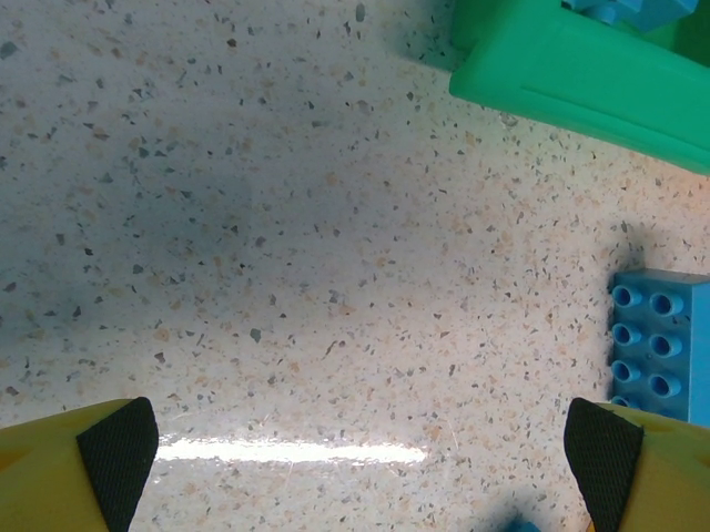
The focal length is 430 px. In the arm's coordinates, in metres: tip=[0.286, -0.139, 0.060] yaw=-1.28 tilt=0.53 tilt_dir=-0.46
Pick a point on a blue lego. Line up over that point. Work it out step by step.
Blue lego: at (661, 307)
Spot straight below the gripper: (304, 358)
Gap right in the image ≈ 0.131 m
Gap up in the image ≈ 0.011 m
Image right, in the arm's axes = (cos(yaw), sin(yaw)) = (cos(-1.28), sin(-1.28)) = (0.287, -0.958)
Image up, in the arm's axes = (-sin(yaw), cos(yaw)) = (0.958, 0.287)
Move = gap right · image right + gap up · image up = 0.131 · (0.287, -0.958) + 0.011 · (0.958, 0.287) = (0.048, -0.122) m
New position = tip + move = (0.286, -0.139) + (0.048, -0.122) = (0.334, -0.261) m
Length of the move = √(0.048² + (-0.122)²) = 0.131 m
Lined up to begin with (within 0.02 m)? 0.131 ≥ 0.02, so no
